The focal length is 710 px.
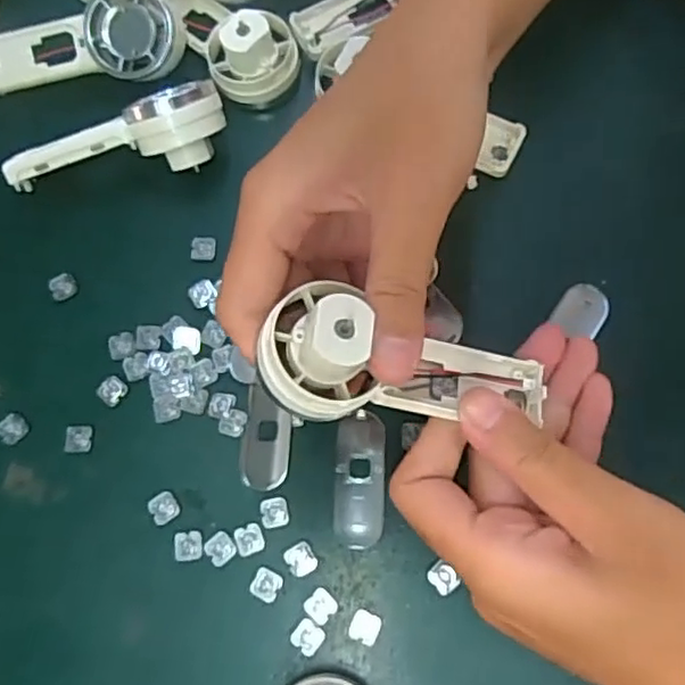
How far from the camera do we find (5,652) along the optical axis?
0.27 meters

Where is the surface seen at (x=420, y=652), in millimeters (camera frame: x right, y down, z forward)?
(28, 109, 264)

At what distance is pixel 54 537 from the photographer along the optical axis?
275 mm

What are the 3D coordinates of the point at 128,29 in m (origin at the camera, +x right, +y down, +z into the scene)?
(-0.092, -0.135, 0.296)

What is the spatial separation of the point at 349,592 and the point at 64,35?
0.844ft

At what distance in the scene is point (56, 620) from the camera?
0.880 ft

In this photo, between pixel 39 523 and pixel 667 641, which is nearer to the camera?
pixel 667 641

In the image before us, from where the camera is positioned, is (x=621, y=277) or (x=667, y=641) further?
(x=621, y=277)

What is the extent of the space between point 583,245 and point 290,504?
0.18 m

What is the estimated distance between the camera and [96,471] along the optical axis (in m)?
0.28

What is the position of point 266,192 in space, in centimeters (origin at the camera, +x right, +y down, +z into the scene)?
(-2.2, -4.5, 20.8)

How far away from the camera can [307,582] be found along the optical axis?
27.0 centimetres

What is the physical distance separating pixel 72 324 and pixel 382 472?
14.0 centimetres

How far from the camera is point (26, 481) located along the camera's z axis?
0.922 feet

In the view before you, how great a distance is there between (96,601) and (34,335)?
0.11m

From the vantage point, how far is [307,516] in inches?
10.84

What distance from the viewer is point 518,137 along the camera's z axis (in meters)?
0.30

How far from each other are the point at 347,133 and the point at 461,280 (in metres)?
0.16

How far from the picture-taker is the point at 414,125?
199 mm

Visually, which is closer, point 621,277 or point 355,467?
point 355,467

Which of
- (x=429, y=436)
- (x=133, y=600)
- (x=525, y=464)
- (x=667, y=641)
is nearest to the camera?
(x=667, y=641)

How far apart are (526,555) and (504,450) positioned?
0.099 feet

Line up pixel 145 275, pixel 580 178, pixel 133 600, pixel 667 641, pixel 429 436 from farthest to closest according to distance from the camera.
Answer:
1. pixel 580 178
2. pixel 145 275
3. pixel 133 600
4. pixel 429 436
5. pixel 667 641
